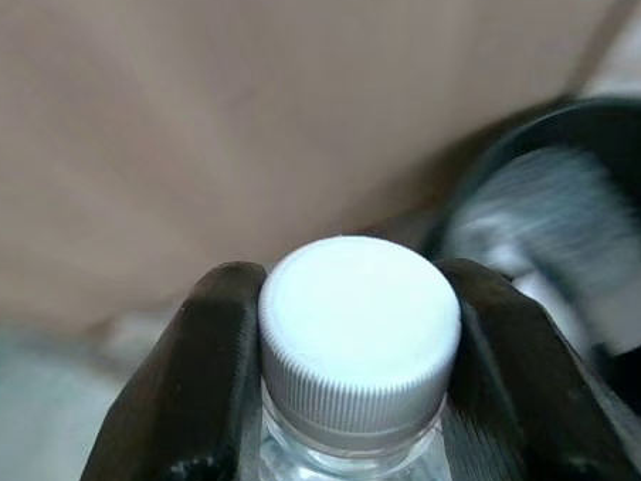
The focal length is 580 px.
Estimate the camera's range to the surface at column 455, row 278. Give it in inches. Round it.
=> About 3in
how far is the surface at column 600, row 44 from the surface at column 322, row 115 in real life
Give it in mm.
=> About 224mm
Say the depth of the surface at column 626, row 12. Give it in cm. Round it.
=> About 42cm
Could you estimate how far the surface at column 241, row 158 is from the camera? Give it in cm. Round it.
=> About 45cm
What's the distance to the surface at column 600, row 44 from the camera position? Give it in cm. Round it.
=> About 45cm
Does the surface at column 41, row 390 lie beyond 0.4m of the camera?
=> Yes
